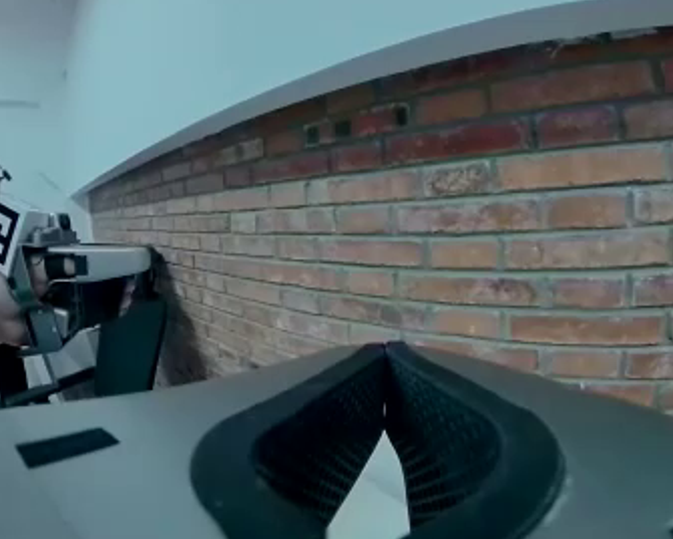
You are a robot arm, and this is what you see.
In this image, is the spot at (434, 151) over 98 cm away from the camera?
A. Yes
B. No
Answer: B
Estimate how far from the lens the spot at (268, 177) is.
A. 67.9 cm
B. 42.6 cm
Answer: A
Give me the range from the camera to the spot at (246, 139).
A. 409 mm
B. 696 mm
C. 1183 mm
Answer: B
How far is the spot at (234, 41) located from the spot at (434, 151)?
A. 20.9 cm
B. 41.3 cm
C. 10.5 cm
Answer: B
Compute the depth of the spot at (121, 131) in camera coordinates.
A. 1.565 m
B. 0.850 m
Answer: B
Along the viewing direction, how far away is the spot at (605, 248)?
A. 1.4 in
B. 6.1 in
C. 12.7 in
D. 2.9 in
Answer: C
